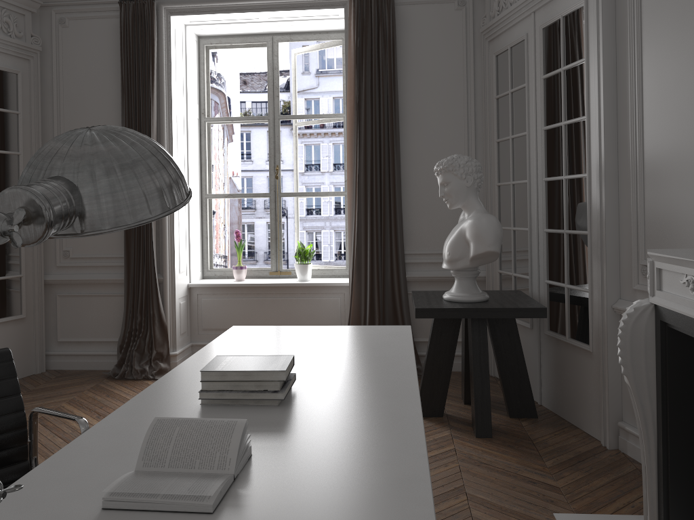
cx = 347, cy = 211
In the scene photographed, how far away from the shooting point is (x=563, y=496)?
273cm

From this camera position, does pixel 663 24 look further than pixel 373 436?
Yes

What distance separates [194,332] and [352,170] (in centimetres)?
210

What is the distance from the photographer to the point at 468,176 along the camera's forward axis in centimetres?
371

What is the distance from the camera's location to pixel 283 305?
17.6 feet

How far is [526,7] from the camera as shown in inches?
160

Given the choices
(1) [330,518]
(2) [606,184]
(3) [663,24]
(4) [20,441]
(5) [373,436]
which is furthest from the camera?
(2) [606,184]

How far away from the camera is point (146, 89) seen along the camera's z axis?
5004 millimetres

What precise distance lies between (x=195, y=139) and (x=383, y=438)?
455 cm

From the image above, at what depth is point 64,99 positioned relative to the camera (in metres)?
5.16

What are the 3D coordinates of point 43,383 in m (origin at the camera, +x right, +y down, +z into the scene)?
(-2.40, 1.36, 4.73)

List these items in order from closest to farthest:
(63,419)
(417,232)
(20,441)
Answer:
(20,441), (63,419), (417,232)

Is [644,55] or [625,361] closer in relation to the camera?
[625,361]

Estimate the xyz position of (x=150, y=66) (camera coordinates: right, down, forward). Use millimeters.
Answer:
(-1637, -1208, 4997)

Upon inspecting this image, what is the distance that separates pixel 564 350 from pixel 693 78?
1.78m

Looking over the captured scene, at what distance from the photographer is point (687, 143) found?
2.77m

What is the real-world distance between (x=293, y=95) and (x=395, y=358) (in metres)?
4.29

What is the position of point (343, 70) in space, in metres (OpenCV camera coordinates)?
(-0.04, -1.32, 5.63)

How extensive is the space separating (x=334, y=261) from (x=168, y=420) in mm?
7157

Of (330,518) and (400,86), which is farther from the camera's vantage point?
(400,86)

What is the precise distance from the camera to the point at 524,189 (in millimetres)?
4184

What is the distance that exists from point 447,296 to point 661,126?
5.04 feet

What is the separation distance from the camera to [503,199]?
4520 millimetres
